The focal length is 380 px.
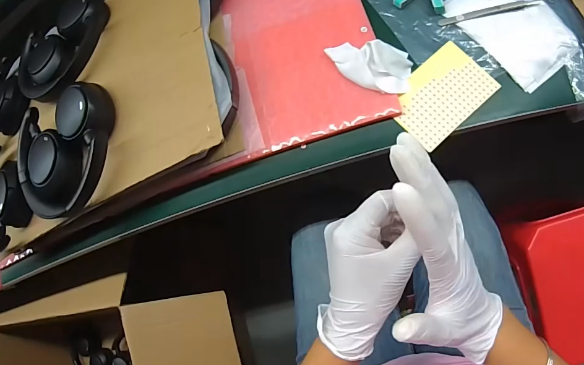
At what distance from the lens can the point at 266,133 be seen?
0.447 metres

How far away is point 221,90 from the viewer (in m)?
0.414

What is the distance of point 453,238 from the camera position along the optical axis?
23.7 cm

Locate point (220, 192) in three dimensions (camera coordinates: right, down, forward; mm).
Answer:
(-86, 10, 456)

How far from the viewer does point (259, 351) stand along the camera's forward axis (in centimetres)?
118.8

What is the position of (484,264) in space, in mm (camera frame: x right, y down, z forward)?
(271, 113, 485)

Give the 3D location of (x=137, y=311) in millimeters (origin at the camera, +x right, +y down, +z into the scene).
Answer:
(-260, 198, 566)

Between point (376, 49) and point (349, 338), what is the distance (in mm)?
309

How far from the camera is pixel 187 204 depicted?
46.8cm

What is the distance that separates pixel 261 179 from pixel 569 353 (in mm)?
630

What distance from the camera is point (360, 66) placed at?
42.0 cm

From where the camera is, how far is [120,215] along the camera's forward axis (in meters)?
0.477

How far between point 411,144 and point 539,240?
1.680 feet

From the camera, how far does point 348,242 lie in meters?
0.287

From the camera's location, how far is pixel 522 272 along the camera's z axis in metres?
0.625
